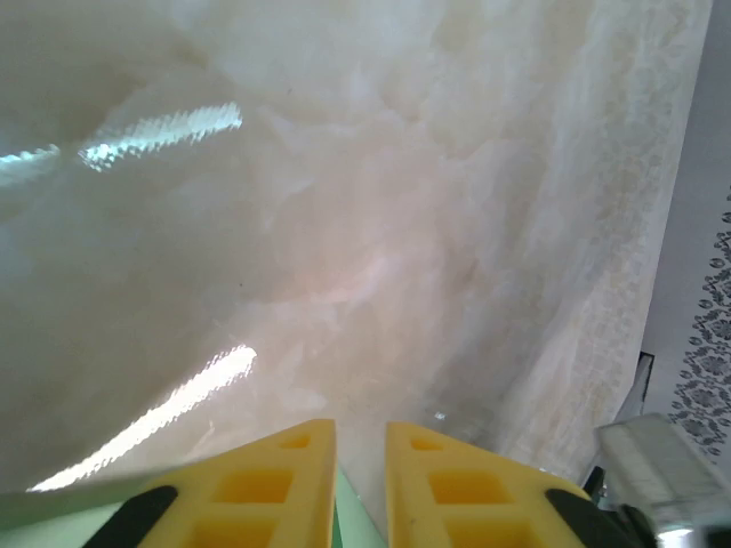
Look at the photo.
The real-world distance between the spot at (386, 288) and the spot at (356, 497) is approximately 3.0 inches.
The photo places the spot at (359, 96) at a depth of 4.4 inches.
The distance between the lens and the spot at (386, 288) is 5.6 inches.
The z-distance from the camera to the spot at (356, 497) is 6.3 inches.
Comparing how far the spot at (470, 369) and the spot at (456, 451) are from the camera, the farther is the spot at (470, 369).
